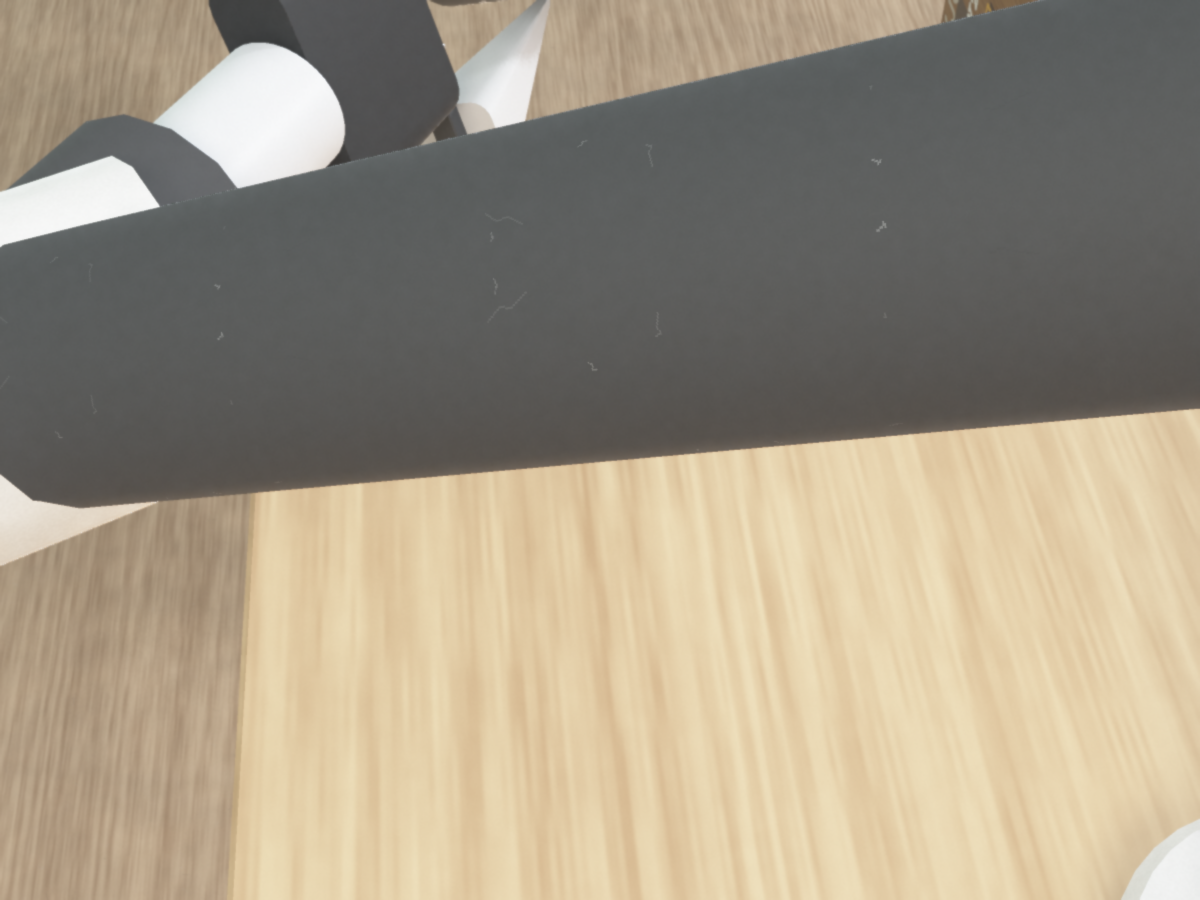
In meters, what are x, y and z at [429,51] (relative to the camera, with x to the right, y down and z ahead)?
(-0.052, -0.122, 0.547)

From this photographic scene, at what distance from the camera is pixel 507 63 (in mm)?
590

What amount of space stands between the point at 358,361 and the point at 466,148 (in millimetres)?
42

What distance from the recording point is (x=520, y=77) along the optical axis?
1.954 feet

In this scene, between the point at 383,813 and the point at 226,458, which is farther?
the point at 383,813

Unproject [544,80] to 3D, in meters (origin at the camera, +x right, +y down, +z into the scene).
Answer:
(-0.060, -0.397, 1.917)

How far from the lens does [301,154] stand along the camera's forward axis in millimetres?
486

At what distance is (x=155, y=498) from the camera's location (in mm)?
389

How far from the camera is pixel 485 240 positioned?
0.296 meters

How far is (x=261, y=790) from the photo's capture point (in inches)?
20.08

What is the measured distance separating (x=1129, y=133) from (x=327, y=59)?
0.317 meters

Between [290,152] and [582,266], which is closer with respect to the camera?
[582,266]

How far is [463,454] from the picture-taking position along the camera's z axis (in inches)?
12.70

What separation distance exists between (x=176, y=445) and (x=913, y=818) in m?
0.256

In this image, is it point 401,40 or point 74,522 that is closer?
point 74,522

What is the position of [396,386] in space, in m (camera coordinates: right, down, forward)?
(-0.036, -0.011, 0.314)

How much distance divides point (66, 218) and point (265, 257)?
3.80 inches

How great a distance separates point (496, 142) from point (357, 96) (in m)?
0.220

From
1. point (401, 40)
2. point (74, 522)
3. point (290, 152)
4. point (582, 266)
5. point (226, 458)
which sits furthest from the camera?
point (401, 40)

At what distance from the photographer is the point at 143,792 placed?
4.266 feet

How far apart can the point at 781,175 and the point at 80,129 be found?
252 millimetres

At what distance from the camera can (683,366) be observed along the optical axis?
0.281 meters

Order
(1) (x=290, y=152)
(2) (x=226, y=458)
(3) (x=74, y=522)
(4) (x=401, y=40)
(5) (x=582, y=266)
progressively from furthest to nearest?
(4) (x=401, y=40) > (1) (x=290, y=152) > (3) (x=74, y=522) > (2) (x=226, y=458) > (5) (x=582, y=266)
